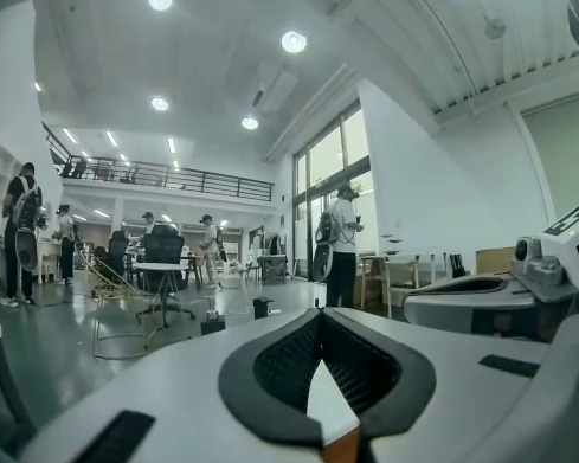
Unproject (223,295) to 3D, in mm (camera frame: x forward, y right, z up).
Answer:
(3306, -1284, -1220)

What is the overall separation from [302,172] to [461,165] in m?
4.82

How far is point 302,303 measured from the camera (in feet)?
8.97

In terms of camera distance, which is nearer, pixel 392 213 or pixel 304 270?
pixel 392 213

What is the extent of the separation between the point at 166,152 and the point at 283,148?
4167mm

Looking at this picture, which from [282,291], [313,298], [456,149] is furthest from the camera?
[282,291]

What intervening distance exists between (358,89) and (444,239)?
3.63 meters

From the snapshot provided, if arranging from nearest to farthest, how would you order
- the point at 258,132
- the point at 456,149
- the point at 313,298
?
the point at 456,149
the point at 313,298
the point at 258,132

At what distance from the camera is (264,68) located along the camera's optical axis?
11.331 ft

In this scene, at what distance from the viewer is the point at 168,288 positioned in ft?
5.33

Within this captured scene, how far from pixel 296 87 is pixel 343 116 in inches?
59.70

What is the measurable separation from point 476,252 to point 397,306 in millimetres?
1270

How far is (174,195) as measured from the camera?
5191mm

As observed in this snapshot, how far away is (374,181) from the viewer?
2.81 meters

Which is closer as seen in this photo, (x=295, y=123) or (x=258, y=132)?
(x=295, y=123)

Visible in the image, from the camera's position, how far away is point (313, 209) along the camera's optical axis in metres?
5.16

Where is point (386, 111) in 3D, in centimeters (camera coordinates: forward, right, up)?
(252.6, 168.9, 217.0)

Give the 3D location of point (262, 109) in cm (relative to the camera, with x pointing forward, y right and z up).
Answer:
(493.1, -94.6, 378.1)

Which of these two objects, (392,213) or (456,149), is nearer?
(456,149)

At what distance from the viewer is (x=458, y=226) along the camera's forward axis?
1.62 metres

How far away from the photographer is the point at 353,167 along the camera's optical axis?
362.0 cm

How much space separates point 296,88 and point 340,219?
4247 mm

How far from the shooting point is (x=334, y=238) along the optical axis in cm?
195.8
